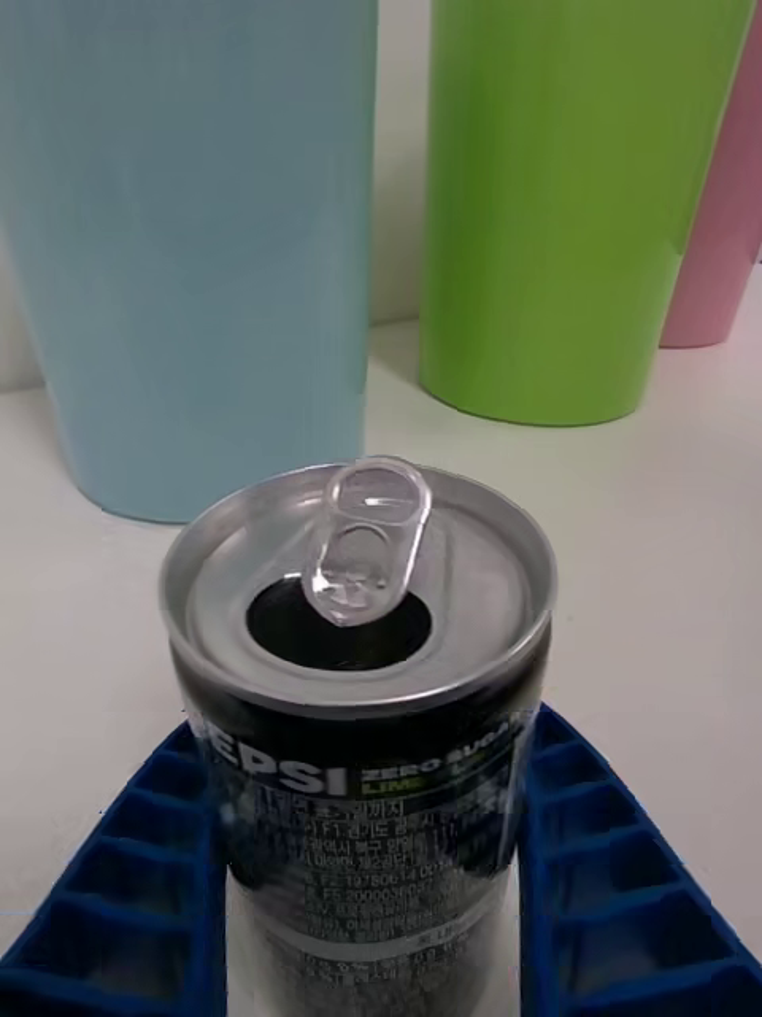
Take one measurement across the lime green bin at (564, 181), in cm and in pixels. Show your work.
Real size: about 13.7 cm
Edge pixels: (429, 204), (693, 213)
Size in pixels = sqrt((693 - 429)^2 + (213 - 204)^2) = 264 px
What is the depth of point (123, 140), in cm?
18.7
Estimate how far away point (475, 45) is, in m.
0.285
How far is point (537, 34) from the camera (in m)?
0.266
